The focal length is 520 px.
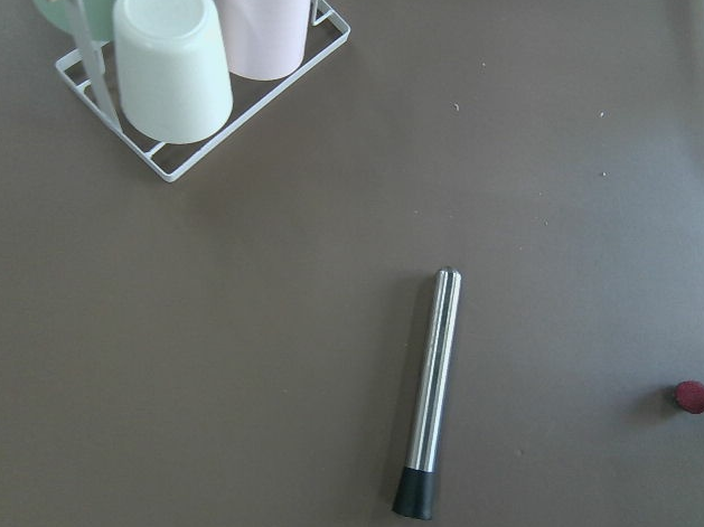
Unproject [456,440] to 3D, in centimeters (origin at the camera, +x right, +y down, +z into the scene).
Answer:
(9.0, 15.4, 45.2)

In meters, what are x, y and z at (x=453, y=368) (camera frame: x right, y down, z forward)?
(0.091, 0.094, 0.466)

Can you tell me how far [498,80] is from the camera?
55.0 cm

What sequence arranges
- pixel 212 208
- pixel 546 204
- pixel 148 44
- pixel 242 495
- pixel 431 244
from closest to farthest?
pixel 148 44, pixel 242 495, pixel 212 208, pixel 431 244, pixel 546 204

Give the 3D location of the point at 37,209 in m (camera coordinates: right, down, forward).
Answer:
(-0.248, -0.042, 0.409)

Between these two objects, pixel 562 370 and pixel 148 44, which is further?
pixel 562 370

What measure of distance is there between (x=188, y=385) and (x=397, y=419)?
175 mm

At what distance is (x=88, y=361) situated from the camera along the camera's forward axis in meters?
0.394

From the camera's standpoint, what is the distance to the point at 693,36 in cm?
64.0

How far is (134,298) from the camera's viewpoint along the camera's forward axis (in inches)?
16.23

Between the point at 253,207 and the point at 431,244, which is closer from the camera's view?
the point at 253,207

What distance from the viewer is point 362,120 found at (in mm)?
498

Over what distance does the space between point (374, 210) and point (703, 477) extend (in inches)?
16.29

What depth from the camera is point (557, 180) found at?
0.539 metres

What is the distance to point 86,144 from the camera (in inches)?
16.92

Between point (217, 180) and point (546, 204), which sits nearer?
point (217, 180)

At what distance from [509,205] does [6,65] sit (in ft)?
1.523

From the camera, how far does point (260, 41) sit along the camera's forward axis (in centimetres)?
35.9

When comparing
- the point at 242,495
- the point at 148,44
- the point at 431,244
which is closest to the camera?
the point at 148,44

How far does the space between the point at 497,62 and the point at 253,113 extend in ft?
0.884

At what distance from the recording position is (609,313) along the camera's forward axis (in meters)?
0.519

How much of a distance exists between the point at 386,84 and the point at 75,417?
398 millimetres

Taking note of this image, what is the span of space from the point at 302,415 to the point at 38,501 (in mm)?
196
